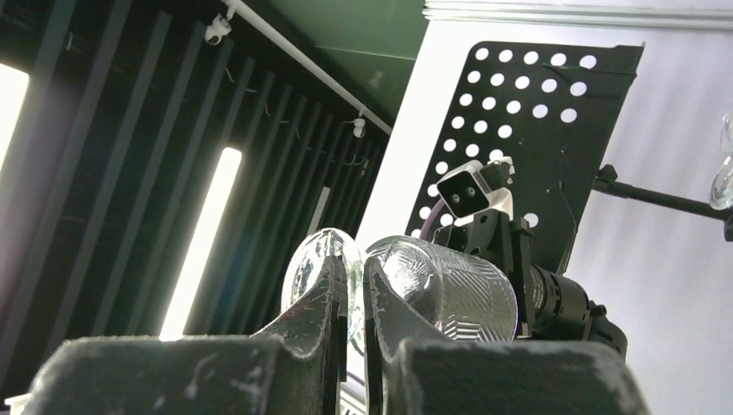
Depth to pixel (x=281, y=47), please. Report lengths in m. 1.8 meters
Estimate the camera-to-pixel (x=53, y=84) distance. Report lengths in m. 1.3 meters
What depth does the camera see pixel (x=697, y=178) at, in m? 0.7 meters
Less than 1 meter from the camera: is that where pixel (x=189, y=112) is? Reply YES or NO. NO
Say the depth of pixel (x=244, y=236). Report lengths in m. 2.1 meters
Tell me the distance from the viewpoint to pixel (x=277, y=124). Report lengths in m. 2.1 meters
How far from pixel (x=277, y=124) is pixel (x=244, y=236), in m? 0.7 meters
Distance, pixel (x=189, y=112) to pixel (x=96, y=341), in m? 1.9 meters
